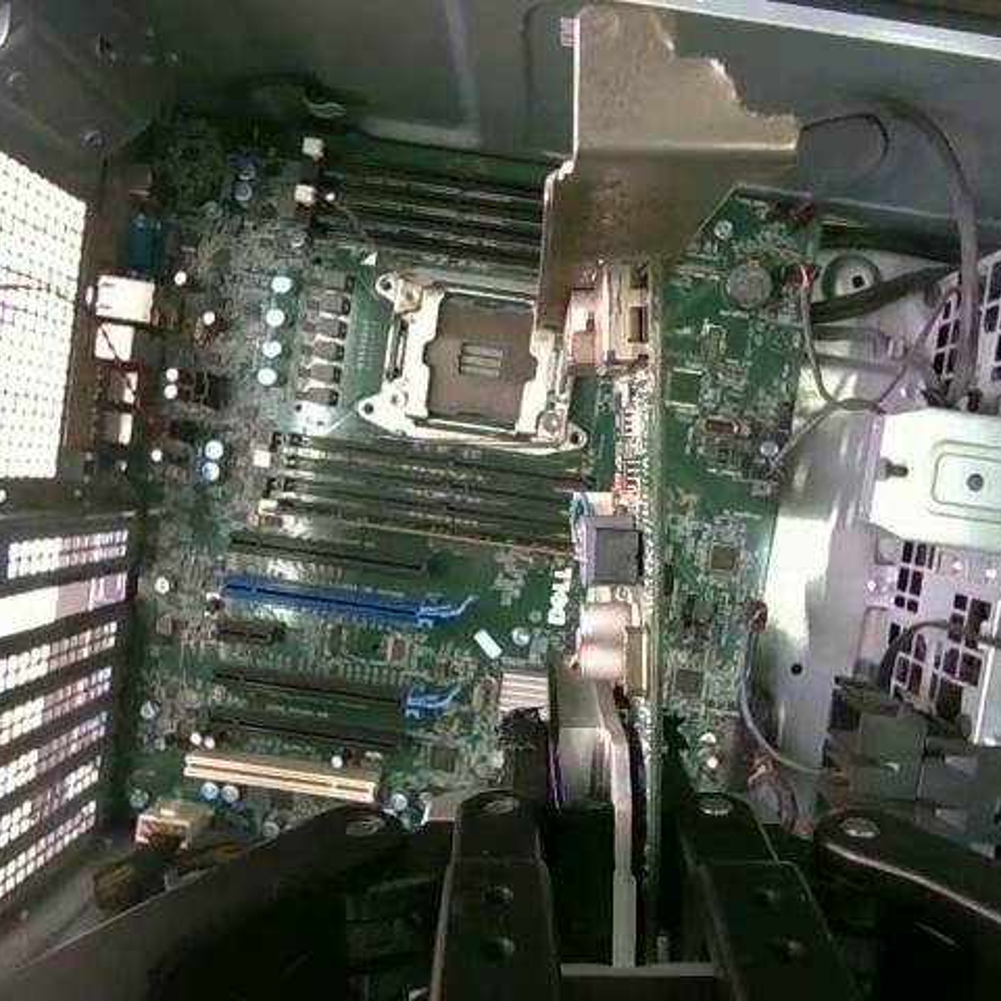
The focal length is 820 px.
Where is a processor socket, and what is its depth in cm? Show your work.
Location: (474, 374)
Edge pixels: (469, 440), (488, 281)
Apparent span = sqrt((488 - 469)^2 + (440 - 281)^2) = 160 px
True span ≈ 7.2 cm
Distance from the camera = focal length * true span / apparent span = 820 * 7.2 / 160 = 36.9 cm
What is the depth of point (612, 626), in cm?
13.9
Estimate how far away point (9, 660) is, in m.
0.288
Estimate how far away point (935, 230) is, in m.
0.376
